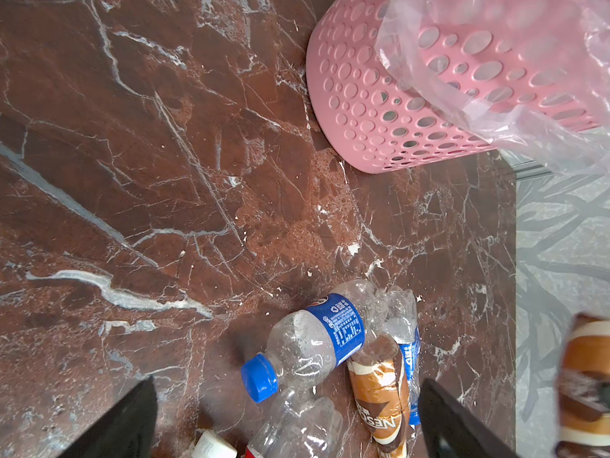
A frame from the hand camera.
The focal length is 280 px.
Question: Of the two, point [157, 278] and the brown-wrapped bottle at [378, 395], which is closest to the camera?
Answer: Point [157, 278]

Question: Quick one: depth of point [297, 214] in centimetres? Roughly is fine.
Answer: Approx. 31 centimetres

Question: Would you say point [430, 19] or point [522, 379] is farther from the camera?
Answer: Point [522, 379]

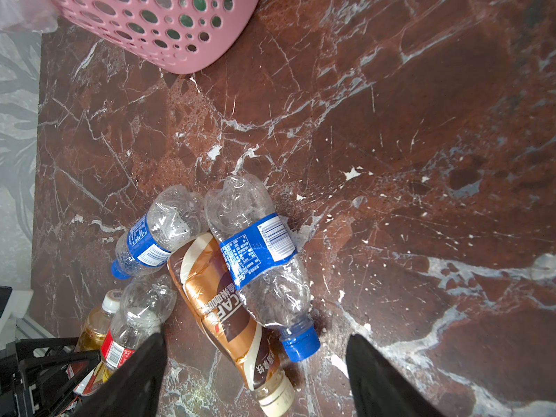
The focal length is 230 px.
Question: Quick one: depth of the brown bottle at [217, 300] in centimetres? Roughly is fine.
Answer: Approx. 20 centimetres

Question: Would you say point [106, 138] or point [314, 357] is farther from the camera?
Answer: Point [106, 138]

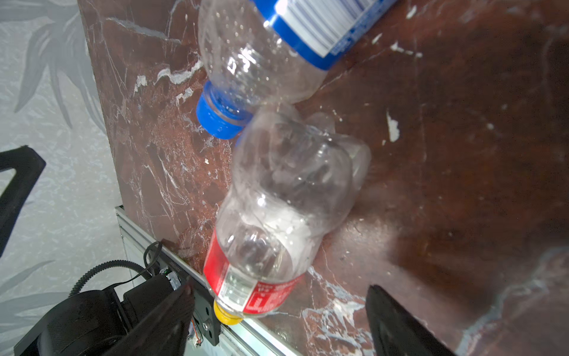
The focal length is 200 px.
Question: Quick one: depth of the red-label bottle at [277, 200] in centimetres? Roughly is fine.
Answer: Approx. 8 centimetres

Question: Would you say point [99, 93] or point [366, 201] is farther from the camera?
Answer: Point [99, 93]

